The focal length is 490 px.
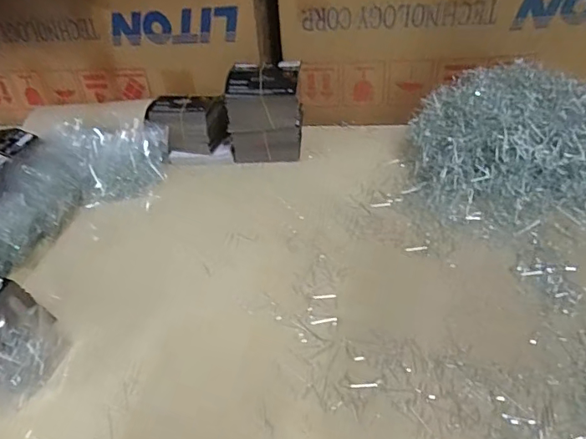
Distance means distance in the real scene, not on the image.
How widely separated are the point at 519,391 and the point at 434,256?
6.73 inches

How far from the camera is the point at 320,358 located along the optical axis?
1.504ft

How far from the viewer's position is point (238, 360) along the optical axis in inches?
18.19

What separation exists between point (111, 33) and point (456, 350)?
698mm

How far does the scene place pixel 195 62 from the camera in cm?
79.5

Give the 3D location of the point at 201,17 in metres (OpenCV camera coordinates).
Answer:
(-0.142, -0.315, 0.754)

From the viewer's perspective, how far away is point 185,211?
26.42 inches

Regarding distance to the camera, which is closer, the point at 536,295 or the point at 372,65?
the point at 536,295

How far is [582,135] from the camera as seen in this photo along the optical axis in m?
0.59

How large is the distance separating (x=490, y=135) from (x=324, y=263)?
0.832 ft

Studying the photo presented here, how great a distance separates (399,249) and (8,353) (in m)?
0.41

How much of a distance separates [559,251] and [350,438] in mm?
319

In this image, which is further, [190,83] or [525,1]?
[190,83]

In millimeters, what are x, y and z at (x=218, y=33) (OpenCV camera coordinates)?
(-118, -294, 768)

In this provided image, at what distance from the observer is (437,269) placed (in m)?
0.55

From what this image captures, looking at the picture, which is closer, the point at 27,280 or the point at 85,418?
the point at 85,418

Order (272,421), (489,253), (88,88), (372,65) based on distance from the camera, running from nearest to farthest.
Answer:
(272,421) < (489,253) < (372,65) < (88,88)

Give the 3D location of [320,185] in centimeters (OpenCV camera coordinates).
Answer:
(3.8, -4.7, 68.6)

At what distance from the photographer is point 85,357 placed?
0.46 m

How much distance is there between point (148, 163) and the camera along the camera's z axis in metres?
0.70

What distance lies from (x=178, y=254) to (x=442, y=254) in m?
0.31

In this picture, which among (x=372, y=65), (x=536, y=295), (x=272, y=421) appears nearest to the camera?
(x=272, y=421)

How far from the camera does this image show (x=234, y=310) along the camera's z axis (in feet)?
1.67
